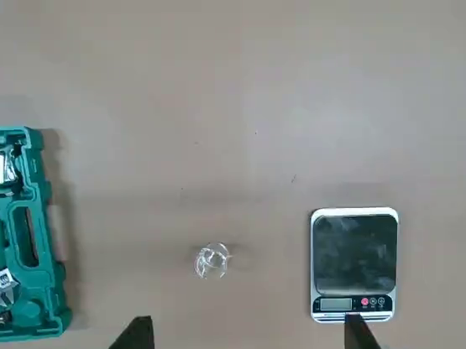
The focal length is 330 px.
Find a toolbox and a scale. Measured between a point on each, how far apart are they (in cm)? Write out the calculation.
Toolbox: pixel (34, 310), depth: about 53.8 cm
Scale: pixel (353, 241), depth: about 53.0 cm
Gap across the image: about 54.2 cm
Depth gap = 53.8 - 53.0 = 0.8 cm
Distance = sqrt(gap across the image^2 + depth gap^2) = sqrt(54.2^2 + 0.8^2) = 54.2 cm
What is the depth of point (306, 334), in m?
0.58
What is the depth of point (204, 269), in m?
0.56
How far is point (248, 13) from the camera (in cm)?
50.4
